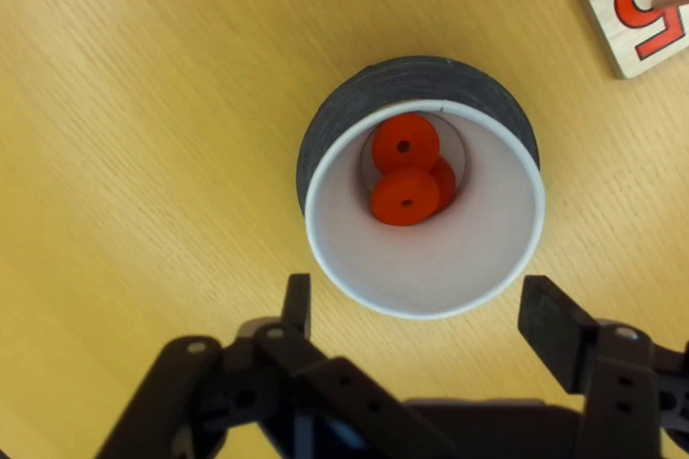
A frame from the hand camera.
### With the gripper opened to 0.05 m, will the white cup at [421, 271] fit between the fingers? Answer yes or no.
no

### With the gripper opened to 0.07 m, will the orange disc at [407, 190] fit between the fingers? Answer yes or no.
yes

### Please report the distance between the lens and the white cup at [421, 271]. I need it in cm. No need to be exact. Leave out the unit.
22

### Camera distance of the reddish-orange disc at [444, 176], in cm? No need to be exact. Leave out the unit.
26

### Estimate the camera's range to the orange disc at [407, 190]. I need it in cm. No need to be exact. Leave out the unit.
24

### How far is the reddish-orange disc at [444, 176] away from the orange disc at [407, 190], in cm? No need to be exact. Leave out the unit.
3

